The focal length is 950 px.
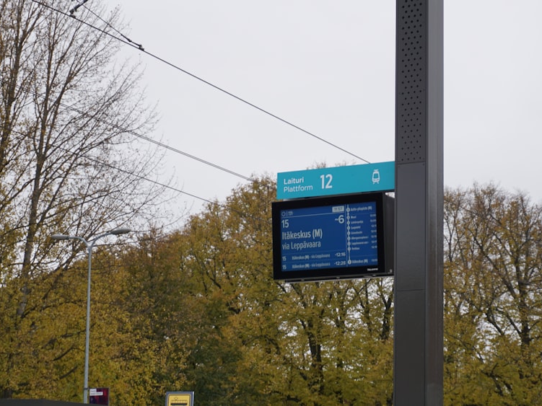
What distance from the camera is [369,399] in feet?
118

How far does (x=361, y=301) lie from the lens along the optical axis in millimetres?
37817

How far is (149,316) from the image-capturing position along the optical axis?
41951mm

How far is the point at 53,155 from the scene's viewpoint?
1128 inches

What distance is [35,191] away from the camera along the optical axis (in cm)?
2787

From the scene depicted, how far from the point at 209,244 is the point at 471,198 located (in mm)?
12179

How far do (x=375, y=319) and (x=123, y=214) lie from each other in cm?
1272

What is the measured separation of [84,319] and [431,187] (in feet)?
78.7

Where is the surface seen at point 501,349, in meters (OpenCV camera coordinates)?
(8.10, 5.16, 33.42)

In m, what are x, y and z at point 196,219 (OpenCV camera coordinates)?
(-3.49, 0.78, 44.41)

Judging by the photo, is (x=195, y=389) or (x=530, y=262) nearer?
(x=530, y=262)

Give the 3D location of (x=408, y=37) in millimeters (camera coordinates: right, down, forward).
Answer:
(1221, -1472, 8450)

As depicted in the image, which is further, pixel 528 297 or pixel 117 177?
pixel 528 297

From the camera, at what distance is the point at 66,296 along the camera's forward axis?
28.8 m

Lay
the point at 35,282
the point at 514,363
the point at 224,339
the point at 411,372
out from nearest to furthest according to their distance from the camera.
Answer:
the point at 411,372 → the point at 35,282 → the point at 514,363 → the point at 224,339

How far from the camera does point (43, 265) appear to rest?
27423mm

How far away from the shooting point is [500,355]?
3367cm

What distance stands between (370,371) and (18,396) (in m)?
13.3

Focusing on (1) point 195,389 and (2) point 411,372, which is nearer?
(2) point 411,372

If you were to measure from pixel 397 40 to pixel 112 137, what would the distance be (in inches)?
833

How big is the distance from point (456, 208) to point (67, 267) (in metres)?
17.0

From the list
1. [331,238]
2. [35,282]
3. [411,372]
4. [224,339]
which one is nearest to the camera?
[411,372]

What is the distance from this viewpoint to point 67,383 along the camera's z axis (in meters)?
31.9
